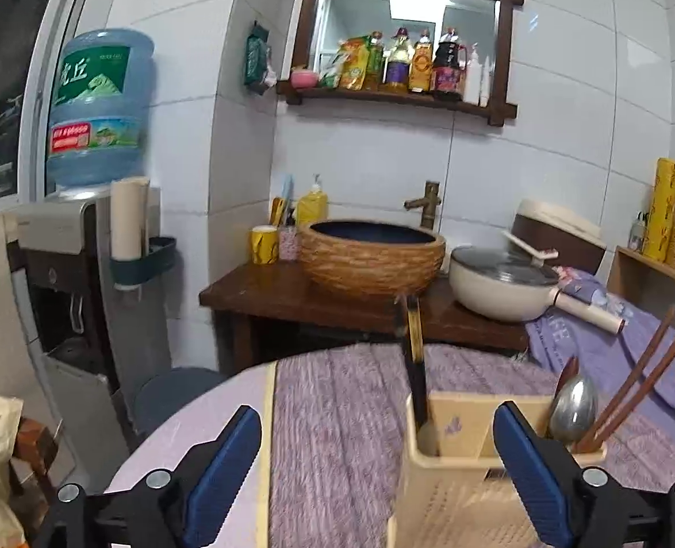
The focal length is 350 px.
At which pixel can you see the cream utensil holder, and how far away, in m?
(457, 494), 0.184 m

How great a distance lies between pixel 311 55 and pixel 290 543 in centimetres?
127.7

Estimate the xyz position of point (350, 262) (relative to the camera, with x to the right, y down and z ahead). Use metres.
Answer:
(0.028, -0.025, 0.776)

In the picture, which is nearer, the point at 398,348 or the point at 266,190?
the point at 398,348

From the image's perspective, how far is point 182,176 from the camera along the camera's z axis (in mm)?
825

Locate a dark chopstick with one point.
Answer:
(415, 368)

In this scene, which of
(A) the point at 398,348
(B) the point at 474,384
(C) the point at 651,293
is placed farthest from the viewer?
(C) the point at 651,293

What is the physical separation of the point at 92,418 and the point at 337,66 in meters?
1.248

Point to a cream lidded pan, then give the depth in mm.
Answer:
(500, 285), 705 mm

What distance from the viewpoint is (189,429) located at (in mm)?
380

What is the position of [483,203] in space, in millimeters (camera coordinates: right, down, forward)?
(478, -245, 1087)

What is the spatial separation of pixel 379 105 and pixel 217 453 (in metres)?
1.168

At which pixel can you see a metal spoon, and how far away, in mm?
(573, 409), 198 mm

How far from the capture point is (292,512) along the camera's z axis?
28.4cm

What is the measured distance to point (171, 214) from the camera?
2.819ft

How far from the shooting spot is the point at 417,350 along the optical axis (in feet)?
0.733

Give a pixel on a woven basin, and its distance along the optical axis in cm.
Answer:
[372,259], 76.2 cm

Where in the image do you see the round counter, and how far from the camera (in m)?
(345, 443), 0.386 m

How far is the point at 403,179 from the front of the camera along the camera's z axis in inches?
44.06

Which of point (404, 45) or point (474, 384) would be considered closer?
point (474, 384)

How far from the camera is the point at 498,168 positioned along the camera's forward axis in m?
1.047

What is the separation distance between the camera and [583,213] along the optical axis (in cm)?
101.8

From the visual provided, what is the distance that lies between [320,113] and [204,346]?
82.1 centimetres
